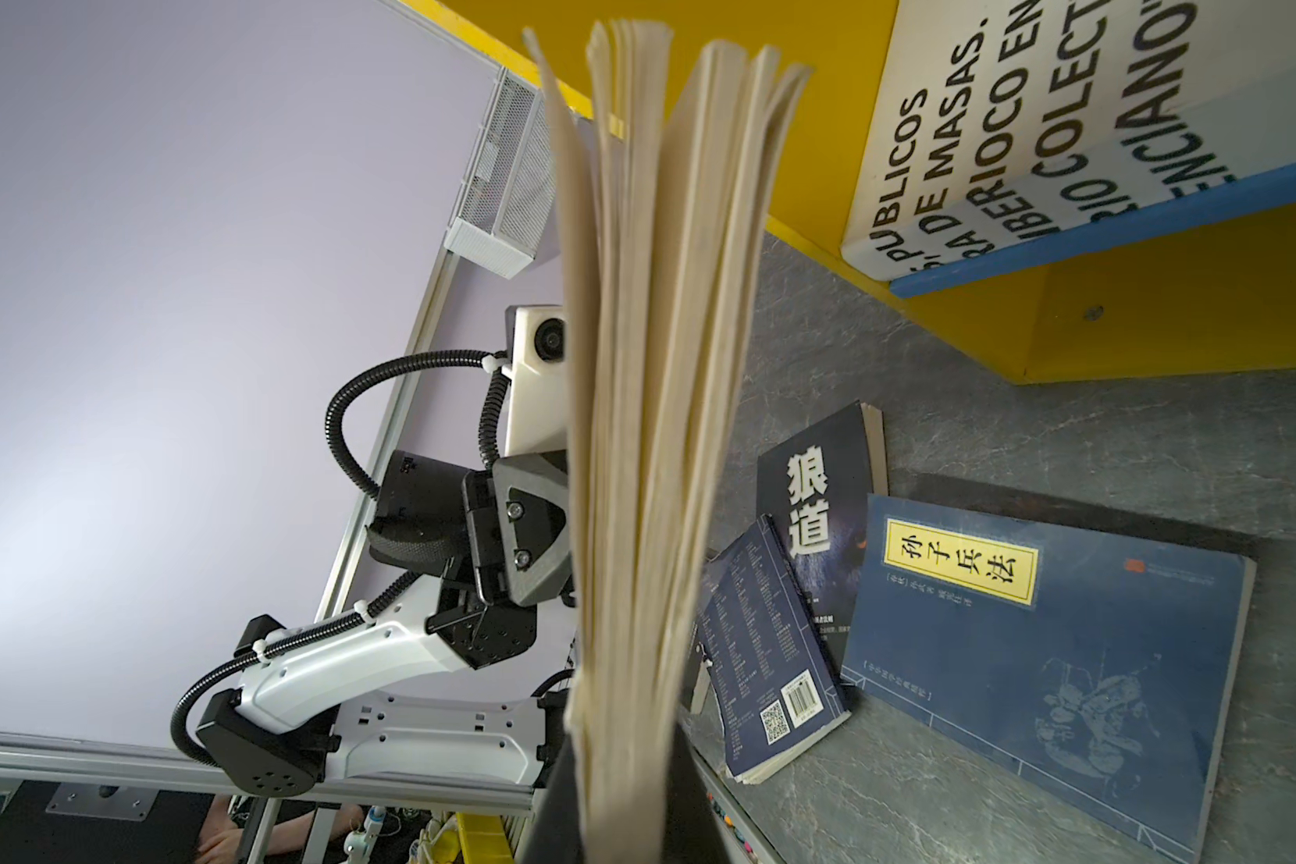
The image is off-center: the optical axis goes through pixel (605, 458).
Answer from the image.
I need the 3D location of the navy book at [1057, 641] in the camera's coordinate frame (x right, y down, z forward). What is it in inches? 9.3, 3.8, 11.1
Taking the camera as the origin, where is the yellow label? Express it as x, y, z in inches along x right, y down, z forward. 8.8, 2.6, 12.4
